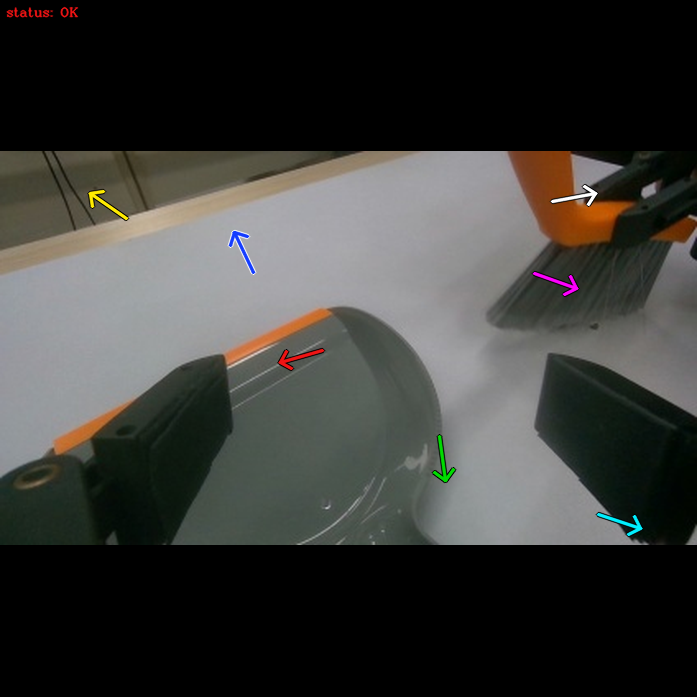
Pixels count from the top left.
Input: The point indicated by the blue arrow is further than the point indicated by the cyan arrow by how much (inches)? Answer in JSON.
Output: {"estimate_in": 11.2}
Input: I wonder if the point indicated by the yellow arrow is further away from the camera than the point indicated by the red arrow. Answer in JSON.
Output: {"estimate": true}
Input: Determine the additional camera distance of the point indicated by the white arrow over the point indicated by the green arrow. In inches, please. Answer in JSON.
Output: {"estimate_in": 1.2}
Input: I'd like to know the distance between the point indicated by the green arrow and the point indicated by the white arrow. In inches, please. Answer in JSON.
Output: {"estimate_in": 7.4}
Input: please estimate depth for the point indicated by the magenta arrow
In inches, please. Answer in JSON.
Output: {"estimate_in": 8.6}
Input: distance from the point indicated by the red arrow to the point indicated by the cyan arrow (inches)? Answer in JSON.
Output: {"estimate_in": 7.4}
